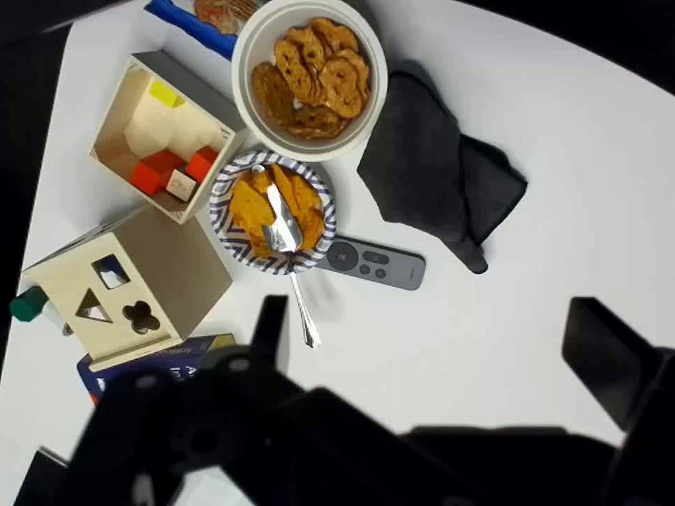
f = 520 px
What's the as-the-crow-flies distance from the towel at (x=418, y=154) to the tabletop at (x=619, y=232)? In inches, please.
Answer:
About 9.9 inches.
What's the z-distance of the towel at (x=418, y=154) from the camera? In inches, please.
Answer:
About 18.0 inches.
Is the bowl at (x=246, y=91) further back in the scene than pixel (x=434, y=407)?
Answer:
No.
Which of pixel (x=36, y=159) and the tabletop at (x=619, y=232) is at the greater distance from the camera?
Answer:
Pixel (x=36, y=159).
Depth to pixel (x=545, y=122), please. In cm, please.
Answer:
About 51.8 centimeters.
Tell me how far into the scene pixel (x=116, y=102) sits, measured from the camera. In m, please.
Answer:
About 0.555 meters.
